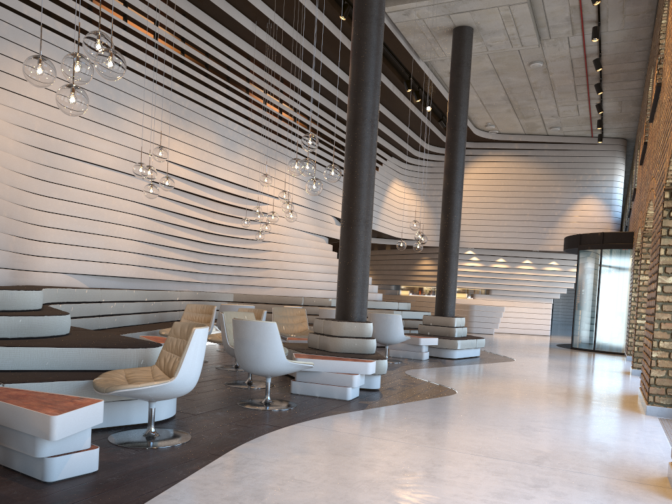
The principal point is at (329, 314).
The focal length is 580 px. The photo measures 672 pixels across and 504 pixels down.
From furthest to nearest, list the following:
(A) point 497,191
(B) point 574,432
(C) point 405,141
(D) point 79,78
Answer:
(A) point 497,191 → (C) point 405,141 → (B) point 574,432 → (D) point 79,78

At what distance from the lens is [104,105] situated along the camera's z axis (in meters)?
7.60

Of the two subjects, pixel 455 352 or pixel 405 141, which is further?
pixel 405 141

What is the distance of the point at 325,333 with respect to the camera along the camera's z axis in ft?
22.1

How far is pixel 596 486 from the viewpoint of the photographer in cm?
332

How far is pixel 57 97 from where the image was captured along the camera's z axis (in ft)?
10.2

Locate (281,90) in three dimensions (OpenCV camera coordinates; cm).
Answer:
(-97, -453, 1167)

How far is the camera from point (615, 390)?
727cm

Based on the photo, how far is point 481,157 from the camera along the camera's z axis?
59.4ft

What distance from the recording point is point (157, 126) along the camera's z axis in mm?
8509

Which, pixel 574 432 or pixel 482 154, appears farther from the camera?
pixel 482 154

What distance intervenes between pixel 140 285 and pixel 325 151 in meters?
6.39

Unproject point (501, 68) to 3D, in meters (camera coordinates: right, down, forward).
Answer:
(3.78, -5.39, 12.67)

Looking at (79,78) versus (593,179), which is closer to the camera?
(79,78)

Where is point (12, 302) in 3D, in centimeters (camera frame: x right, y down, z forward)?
(-246, -10, 451)

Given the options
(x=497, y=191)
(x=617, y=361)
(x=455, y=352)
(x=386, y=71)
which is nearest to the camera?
(x=455, y=352)

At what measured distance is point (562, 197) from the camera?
17.7m

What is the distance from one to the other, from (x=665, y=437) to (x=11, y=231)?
657 centimetres

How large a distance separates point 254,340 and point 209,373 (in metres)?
2.16

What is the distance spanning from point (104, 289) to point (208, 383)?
96.9 inches

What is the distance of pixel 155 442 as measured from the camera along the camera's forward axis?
3.68m

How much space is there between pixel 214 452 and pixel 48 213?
188 inches

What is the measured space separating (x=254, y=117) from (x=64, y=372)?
25.8 feet
